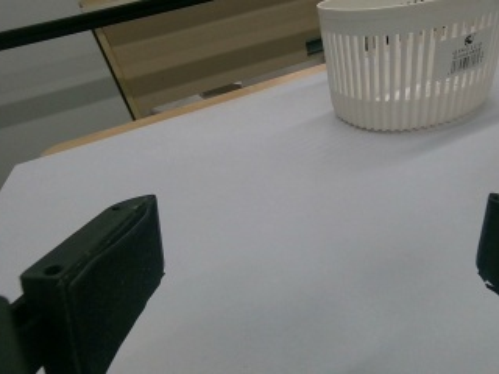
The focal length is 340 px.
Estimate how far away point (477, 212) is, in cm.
20.1
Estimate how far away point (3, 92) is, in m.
1.15
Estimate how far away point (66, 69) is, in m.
1.19
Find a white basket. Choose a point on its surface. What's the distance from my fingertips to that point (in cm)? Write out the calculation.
Where the fingertips would meet: pixel (311, 209), depth ≈ 11.4 cm
White basket: pixel (412, 50), depth ≈ 24.7 cm
Ahead = object depth - fingertip depth = 24.7 - 11.4 = 13.3 cm
Right of the fingertips ≈ 8.6 cm
Down from the fingertips ≈ -10.8 cm
Straight-line distance = sqrt(ahead^2 + right^2 + down^2) = sqrt(13.3^2 + 8.6^2 + (-10.8)^2) = 19.2 cm
